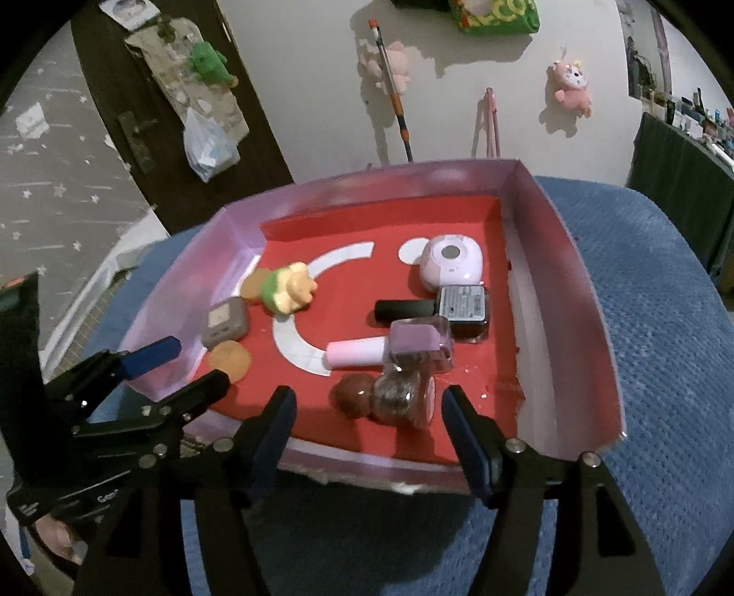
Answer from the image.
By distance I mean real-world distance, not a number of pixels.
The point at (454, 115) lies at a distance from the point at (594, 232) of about 1.084 metres.
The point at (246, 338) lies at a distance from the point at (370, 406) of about 0.141 metres.
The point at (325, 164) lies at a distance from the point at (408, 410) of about 1.477 metres.
